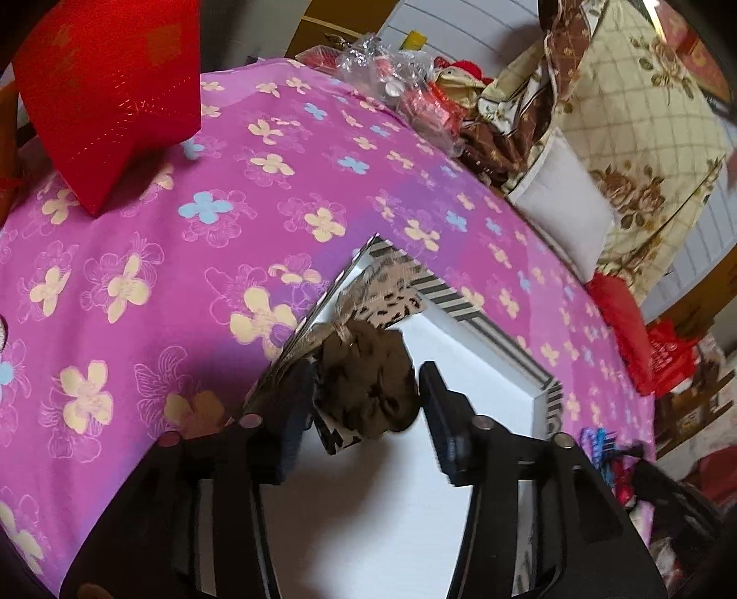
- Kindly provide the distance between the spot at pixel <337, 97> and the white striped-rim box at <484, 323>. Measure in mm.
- It comes to 478 mm.
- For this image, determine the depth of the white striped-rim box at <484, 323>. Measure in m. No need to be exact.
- It's 0.21 m away.
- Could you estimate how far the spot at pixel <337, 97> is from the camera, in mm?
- It's 432 mm away.
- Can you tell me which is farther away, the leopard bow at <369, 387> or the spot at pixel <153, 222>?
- The spot at pixel <153, 222> is the farther one.
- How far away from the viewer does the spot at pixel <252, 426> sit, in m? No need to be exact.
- About 0.07 m from the camera.
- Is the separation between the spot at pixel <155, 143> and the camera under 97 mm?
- no
